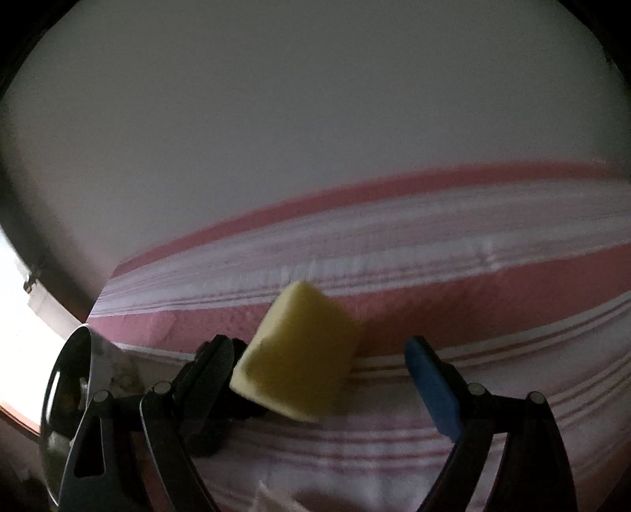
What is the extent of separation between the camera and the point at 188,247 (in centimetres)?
35.6

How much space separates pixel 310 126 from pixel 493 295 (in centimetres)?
26.5

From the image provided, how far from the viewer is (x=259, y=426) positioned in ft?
0.426

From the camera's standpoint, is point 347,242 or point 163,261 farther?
point 163,261

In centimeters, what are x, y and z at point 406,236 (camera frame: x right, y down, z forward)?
(7.6, -2.9, 20.0)

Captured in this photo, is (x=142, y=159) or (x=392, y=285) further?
(x=142, y=159)

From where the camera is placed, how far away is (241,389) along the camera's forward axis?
97 millimetres

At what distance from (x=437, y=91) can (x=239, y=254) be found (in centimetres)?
31.3

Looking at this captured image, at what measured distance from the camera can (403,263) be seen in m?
0.181

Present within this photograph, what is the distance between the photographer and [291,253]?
24.2 centimetres

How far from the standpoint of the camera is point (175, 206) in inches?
14.20

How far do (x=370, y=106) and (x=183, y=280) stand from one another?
0.322m

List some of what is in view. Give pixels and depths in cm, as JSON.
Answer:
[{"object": "striped cloth", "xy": [434, 284], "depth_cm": 15.7}]

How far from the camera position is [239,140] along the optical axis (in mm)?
277

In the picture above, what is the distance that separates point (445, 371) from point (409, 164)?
0.286 metres

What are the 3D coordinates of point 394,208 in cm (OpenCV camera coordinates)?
(7.7, -6.2, 23.2)

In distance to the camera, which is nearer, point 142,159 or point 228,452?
point 228,452

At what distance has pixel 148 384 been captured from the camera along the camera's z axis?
0.606ft
